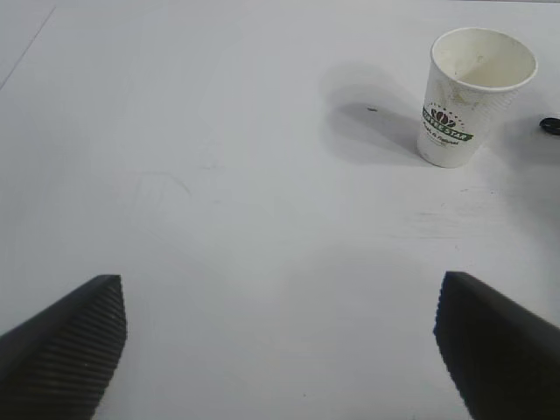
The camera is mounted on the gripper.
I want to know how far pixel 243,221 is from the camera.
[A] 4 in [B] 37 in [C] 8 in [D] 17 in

D

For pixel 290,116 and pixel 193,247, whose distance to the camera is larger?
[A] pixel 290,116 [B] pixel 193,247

A

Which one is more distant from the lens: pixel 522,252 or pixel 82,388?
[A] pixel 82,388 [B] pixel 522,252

B

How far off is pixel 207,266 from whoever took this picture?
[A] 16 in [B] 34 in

A

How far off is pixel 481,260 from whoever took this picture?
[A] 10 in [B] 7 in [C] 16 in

C

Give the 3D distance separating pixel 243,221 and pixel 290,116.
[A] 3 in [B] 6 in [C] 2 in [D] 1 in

B

